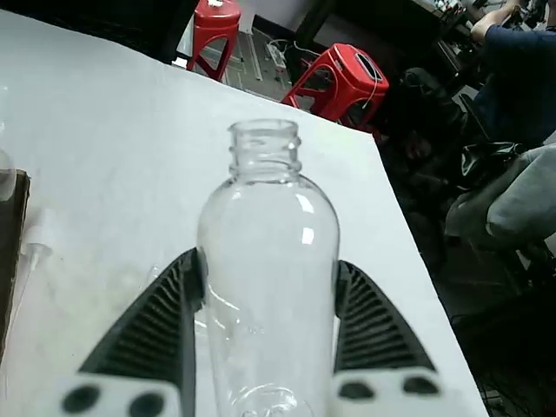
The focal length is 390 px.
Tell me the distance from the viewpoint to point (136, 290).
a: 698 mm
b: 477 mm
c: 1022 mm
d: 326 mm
d
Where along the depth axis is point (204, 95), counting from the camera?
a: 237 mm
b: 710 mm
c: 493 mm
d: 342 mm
c
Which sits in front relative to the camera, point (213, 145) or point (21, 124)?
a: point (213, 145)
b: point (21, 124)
b
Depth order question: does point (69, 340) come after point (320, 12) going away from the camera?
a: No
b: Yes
a
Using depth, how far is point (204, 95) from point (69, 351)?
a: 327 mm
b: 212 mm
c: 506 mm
a
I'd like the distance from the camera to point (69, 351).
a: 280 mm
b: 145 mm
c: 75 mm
a
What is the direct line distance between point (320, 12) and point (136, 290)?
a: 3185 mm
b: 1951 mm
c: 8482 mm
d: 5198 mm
b
